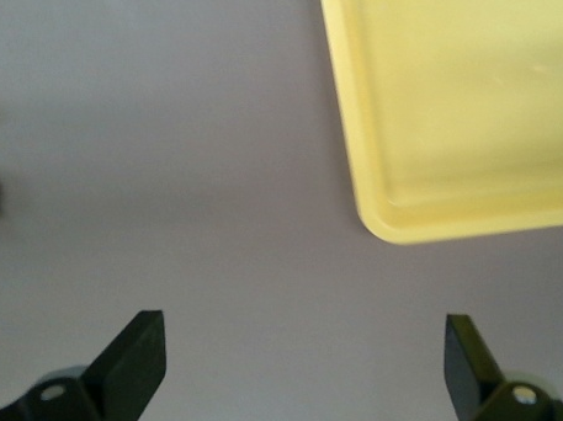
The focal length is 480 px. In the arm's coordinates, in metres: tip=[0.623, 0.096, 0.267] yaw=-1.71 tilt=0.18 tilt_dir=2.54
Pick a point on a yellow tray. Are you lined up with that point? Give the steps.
Yellow tray: pixel (530, 42)
Where the gripper would land: (348, 140)
Error right in the picture: about 0.148 m
Error up in the picture: about 0.079 m
Picture right, in the arm's axes = (cos(yaw), sin(yaw)) = (cos(-1.71), sin(-1.71)) = (-0.139, -0.990)
Picture up, in the arm's axes = (-sin(yaw), cos(yaw)) = (0.990, -0.139)
Move = error right * picture right + error up * picture up = 0.148 * (-0.139, -0.990) + 0.079 * (0.990, -0.139) = (0.058, -0.158) m
New position = tip + move = (0.623, 0.096) + (0.058, -0.158) = (0.681, -0.062) m
Length of the move = sqrt(0.058^2 + (-0.158)^2) = 0.168 m
Lined up (within 0.02 m)? 0.168 >= 0.02, so no
